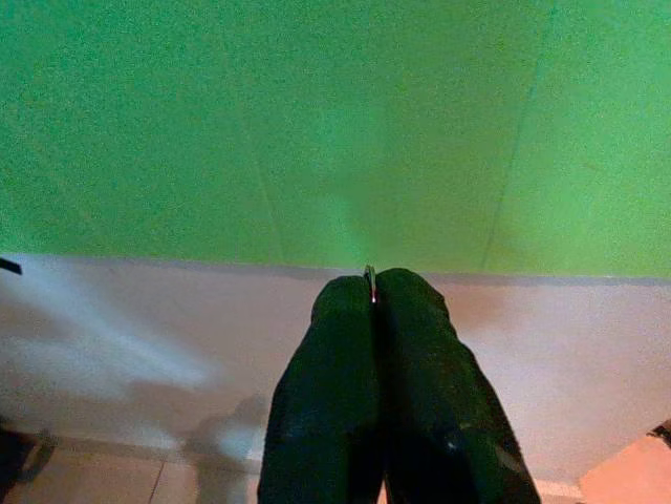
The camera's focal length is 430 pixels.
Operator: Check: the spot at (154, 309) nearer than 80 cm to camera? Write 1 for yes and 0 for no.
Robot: 1
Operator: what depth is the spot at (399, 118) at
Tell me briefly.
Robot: Approximately 17.3 cm.
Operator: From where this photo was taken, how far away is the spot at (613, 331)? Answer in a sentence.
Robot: It's 27.5 cm away.
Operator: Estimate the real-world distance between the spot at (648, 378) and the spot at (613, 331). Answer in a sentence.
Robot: It's about 8.8 cm.
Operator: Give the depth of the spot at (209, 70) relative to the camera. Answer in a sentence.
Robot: The spot at (209, 70) sits about 16.8 cm away.
